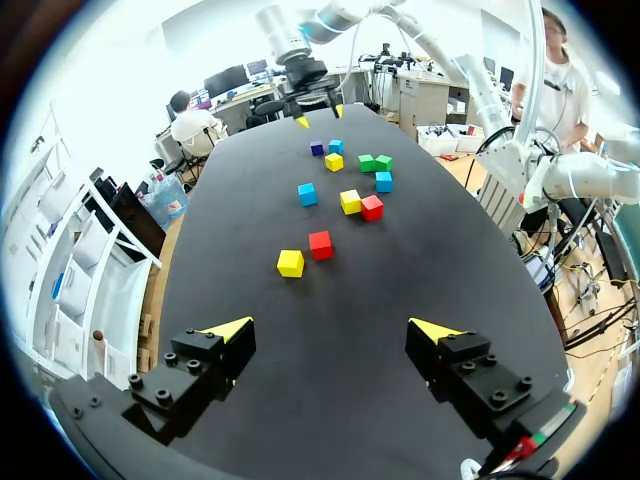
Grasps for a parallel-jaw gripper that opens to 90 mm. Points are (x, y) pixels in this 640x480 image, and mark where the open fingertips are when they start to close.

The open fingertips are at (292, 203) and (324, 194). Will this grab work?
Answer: Yes

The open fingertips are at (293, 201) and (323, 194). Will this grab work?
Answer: Yes

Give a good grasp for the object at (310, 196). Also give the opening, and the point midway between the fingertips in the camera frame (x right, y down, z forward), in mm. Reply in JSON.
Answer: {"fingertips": [[296, 201], [321, 195]], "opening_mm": 51, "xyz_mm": [-43, -94, 415]}

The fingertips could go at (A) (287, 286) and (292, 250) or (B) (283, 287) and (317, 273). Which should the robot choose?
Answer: A

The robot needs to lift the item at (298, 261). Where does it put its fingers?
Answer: [[278, 277], [310, 261]]

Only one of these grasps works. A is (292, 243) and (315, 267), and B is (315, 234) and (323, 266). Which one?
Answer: B

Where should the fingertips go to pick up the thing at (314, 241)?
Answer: [[306, 252], [337, 245]]

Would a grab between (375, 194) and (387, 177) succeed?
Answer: Yes

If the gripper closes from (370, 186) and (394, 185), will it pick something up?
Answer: Yes

